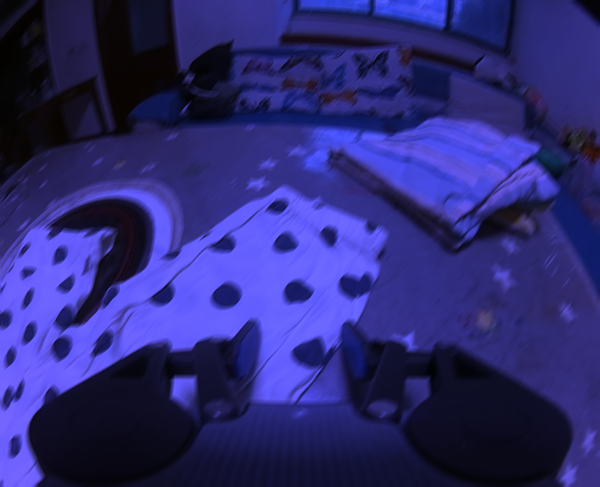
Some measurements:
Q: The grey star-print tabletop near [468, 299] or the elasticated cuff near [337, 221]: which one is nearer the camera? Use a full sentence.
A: Of the grey star-print tabletop near [468, 299] and the elasticated cuff near [337, 221], the lower depth value goes to the grey star-print tabletop.
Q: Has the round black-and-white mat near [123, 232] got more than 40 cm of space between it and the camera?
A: No
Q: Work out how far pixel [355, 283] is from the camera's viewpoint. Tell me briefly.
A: From the lens, pixel [355, 283] is about 20.1 cm away.
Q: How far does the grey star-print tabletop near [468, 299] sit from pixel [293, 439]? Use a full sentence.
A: A string stretched from pixel [293, 439] to the grey star-print tabletop near [468, 299] would measure 20.0 cm.
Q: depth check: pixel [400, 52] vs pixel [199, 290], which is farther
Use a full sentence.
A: Of pixel [400, 52] and pixel [199, 290], the one farther from the camera is pixel [400, 52].
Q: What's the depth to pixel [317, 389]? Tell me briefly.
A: Pixel [317, 389] is at a depth of 15.3 cm.
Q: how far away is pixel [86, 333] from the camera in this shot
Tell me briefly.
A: Pixel [86, 333] is at a depth of 16.0 cm.
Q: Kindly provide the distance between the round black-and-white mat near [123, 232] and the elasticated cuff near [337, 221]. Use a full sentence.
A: The straight-line distance between the round black-and-white mat near [123, 232] and the elasticated cuff near [337, 221] is 22.0 cm.
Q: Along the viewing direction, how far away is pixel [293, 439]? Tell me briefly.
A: The z-distance from the camera to pixel [293, 439] is 4.9 cm.
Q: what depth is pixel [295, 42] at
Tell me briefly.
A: Measured from the camera, pixel [295, 42] is 159.3 cm away.
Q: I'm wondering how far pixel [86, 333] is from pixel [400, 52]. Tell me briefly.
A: Between pixel [400, 52] and pixel [86, 333], the distance is 186.3 cm.
